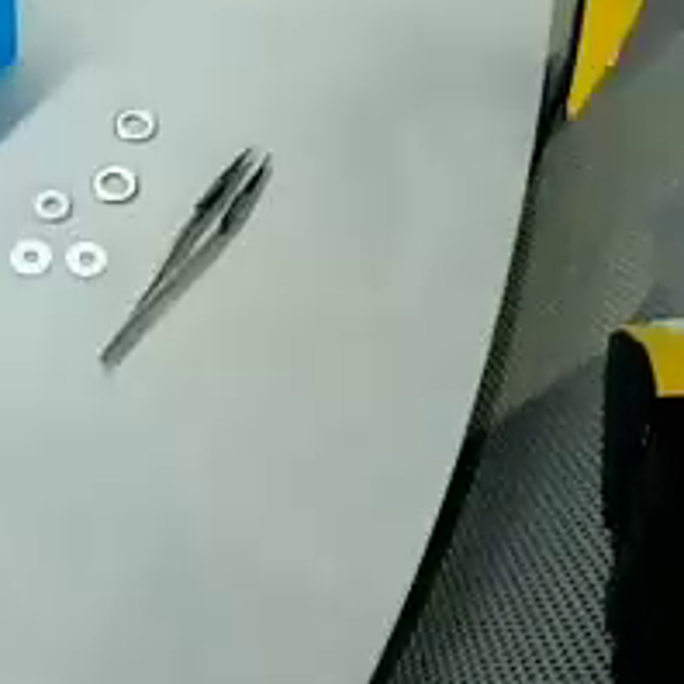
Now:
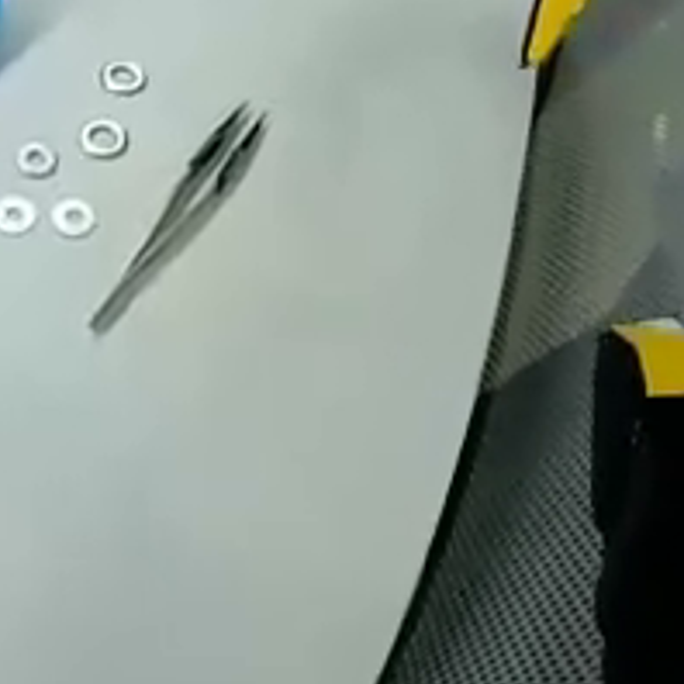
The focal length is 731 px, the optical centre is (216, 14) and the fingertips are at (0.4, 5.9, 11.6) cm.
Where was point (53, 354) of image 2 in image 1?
[66, 386]
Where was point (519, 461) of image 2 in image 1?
[515, 485]
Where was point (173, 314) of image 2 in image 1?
[181, 349]
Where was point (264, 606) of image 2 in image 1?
[262, 618]
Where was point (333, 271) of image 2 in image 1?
[333, 308]
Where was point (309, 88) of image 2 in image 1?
[316, 132]
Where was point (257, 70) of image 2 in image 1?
[264, 117]
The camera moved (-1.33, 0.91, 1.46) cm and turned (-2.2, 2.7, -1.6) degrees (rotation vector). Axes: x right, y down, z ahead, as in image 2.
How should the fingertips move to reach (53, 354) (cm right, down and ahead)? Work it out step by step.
Same point in image 1: (66, 386)
Lens distortion: too large to triangulate
Estimated depth ≈ 21.2 cm
Right of the camera ≈ -5.2 cm
Down from the camera ≈ 10.9 cm
Offset = (right, down, depth) - fingertips = (-5.2, 10.9, 21.2) - (0.4, 5.9, 11.6) = (-5.6, 5.0, 9.6) cm
If I closed now, would that point be between the fingertips? no
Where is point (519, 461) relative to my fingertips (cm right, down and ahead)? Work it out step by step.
Same point in image 1: (515, 485)
Lens distortion: noticeable, but triangulation still works here
With the camera's turn undone = (515, 485) rotated by (2.2, -2.7, 1.6) degrees = (457, 446)
Shift in x = 457 - 519 = -62 px
Pixels from centre = 457 - 216 = 241 px
Depth = (focal length * move right - pixels from centre * move ahead) / shift = (731 * (-1.33) - 241 * 1.46) / (-62) = (-972.23 - 351.86) / (-62) = -1324.09 / (-62) = 21.4 cm
Right of the camera ≈ 11.1 cm
Down from the camera ≈ 16.4 cm
Offset = (right, down, depth) - fingertips = (11.1, 16.4, 21.4) - (0.4, 5.9, 11.6) = (10.7, 10.5, 9.8) cm
If I closed now, would that point be between the fingertips? no
